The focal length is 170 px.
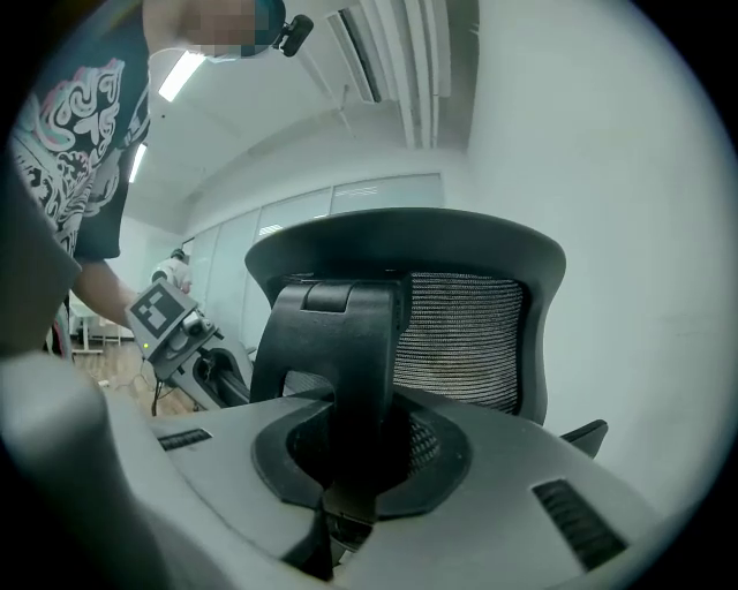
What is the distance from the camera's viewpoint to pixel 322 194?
5.473 ft

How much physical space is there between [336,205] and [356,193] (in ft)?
0.783

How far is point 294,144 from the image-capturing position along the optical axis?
189.1 centimetres

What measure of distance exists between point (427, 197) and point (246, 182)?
2673 mm

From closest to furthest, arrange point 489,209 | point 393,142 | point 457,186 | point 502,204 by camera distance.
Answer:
point 502,204
point 489,209
point 457,186
point 393,142

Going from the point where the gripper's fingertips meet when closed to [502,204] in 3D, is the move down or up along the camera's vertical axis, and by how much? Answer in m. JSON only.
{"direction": "up", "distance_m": 0.554}

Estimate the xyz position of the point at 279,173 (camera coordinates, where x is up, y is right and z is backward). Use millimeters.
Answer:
(1594, -1189, -1898)

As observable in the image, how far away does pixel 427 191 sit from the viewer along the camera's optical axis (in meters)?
1.369

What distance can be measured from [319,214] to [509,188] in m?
1.578

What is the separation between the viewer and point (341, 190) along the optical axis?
5.274 ft

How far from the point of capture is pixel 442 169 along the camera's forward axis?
1.341 meters

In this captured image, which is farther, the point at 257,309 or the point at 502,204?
the point at 257,309

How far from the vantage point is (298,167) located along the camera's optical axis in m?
1.816

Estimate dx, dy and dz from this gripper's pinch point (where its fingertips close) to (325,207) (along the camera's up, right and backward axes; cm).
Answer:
(91.8, -43.2, -152.8)

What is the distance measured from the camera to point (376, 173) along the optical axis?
1.516 meters

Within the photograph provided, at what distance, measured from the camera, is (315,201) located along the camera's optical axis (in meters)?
1.682

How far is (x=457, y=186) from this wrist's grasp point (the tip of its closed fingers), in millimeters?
1726

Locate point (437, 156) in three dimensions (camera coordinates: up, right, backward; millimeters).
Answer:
(1325, 660, -1363)

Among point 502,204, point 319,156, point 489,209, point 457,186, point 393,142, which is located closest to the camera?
point 502,204

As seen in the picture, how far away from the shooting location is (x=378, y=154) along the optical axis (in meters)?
1.532

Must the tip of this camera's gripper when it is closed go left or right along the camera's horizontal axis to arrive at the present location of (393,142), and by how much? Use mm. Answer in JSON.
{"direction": "right", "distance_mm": 268}

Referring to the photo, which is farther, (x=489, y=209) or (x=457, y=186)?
(x=457, y=186)

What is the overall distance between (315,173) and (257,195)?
37.18 inches

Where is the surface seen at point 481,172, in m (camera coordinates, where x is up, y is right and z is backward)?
(0.902, 0.835, -1.011)

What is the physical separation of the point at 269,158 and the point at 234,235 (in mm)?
1275

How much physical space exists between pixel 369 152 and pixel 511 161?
1468 mm

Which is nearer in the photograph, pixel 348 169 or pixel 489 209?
pixel 489 209
